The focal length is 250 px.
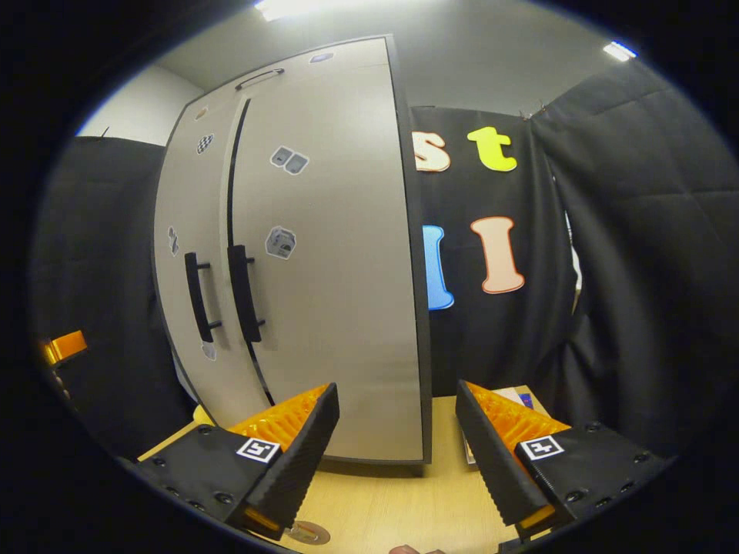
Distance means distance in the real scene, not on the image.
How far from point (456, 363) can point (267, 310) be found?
75.2 cm

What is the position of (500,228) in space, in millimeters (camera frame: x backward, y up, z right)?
(-796, 207, 480)

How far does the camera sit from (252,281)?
1.035ft

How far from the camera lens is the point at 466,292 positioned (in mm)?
804

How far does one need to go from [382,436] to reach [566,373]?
893mm

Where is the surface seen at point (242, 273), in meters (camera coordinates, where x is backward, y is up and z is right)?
(-0.290, 0.006, -0.167)

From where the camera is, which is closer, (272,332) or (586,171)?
(272,332)

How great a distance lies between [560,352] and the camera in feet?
2.49

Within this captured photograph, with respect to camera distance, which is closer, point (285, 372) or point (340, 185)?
point (340, 185)

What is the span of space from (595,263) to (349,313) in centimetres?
85.1

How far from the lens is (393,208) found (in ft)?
0.91

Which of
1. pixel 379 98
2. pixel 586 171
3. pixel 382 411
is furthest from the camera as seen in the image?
pixel 586 171

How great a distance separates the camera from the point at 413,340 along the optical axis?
0.971 ft

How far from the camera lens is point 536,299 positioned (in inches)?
30.85

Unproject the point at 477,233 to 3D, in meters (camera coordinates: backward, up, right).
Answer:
(-0.802, 0.180, 0.383)

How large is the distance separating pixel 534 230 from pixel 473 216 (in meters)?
0.27

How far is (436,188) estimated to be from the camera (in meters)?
0.81

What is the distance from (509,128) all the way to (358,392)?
4.112ft

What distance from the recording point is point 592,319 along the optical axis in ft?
2.07

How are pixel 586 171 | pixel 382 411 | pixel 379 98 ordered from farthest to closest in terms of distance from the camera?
pixel 586 171
pixel 382 411
pixel 379 98

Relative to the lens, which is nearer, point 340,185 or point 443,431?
point 340,185

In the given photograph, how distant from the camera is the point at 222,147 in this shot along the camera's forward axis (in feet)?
0.98

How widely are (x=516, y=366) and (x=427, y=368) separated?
0.77m
